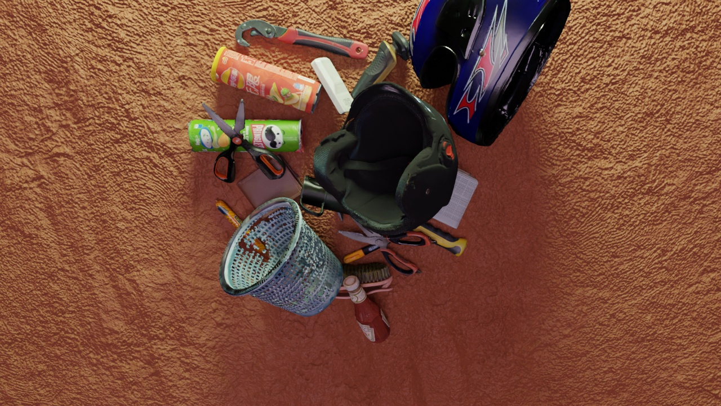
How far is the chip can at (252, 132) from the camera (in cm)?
108.6
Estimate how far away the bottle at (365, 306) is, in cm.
116.2
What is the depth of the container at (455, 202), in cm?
110.1
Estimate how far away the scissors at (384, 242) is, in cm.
115.2
